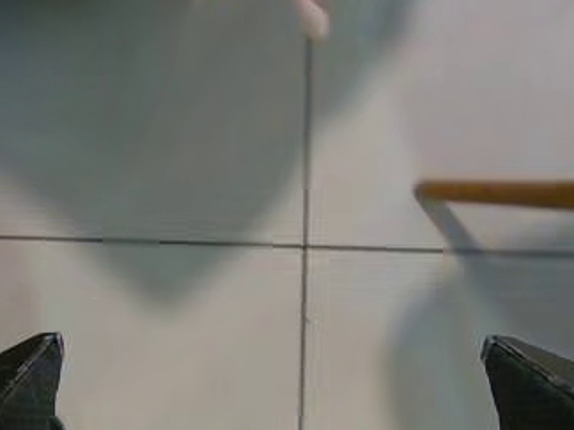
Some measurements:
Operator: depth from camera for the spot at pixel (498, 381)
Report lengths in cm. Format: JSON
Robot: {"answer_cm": 11.3}
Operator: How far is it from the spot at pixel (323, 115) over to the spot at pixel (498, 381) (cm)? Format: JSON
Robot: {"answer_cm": 62.7}
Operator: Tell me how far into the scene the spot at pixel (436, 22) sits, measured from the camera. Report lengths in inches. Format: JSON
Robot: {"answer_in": 29.9}
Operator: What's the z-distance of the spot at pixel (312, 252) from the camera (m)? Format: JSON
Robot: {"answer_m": 0.714}
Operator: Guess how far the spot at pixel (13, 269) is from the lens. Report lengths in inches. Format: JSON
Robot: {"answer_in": 25.6}
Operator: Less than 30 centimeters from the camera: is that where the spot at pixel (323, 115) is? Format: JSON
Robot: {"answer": false}
